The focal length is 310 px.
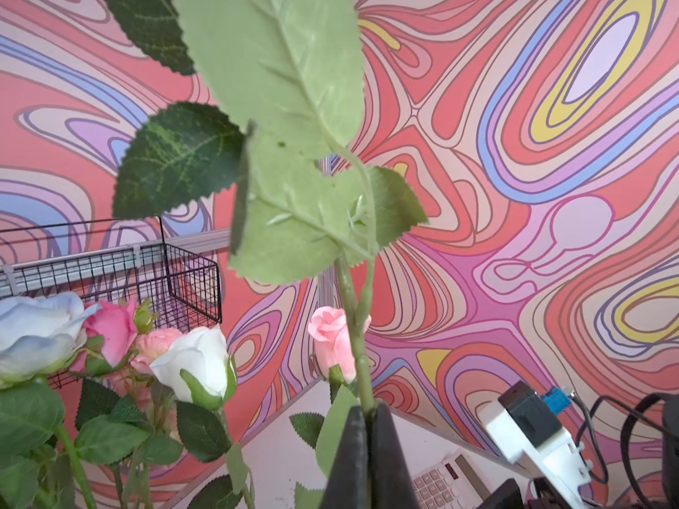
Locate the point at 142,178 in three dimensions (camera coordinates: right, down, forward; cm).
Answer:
(-4.6, -1.7, 7.5)

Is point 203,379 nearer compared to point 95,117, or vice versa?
point 203,379

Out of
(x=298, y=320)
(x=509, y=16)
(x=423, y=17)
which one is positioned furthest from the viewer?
(x=298, y=320)

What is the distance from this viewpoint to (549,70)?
48.5cm

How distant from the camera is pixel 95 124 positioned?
480mm

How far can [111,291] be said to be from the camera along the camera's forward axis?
508 mm

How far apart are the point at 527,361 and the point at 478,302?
144mm

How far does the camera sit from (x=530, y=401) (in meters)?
0.21

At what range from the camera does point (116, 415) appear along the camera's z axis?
26.3cm

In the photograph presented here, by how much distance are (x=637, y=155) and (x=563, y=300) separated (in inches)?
9.92

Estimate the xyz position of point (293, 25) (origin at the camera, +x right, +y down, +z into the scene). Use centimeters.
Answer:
(-0.9, -4.6, 6.6)

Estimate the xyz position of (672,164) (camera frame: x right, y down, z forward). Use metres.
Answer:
(0.497, -0.126, 0.416)

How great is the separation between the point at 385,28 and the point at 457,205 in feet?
1.28

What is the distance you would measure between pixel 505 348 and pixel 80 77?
849mm

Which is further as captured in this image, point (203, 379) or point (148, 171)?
point (203, 379)

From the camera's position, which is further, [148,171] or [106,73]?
[106,73]

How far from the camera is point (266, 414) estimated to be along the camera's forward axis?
2.642 ft

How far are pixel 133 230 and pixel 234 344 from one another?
0.31 m

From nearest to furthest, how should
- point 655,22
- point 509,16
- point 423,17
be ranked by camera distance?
point 655,22 → point 509,16 → point 423,17

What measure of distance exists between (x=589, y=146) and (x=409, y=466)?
25.84 inches

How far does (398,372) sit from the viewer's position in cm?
81.6

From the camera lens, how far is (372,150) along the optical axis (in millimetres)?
729

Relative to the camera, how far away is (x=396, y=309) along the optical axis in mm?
776
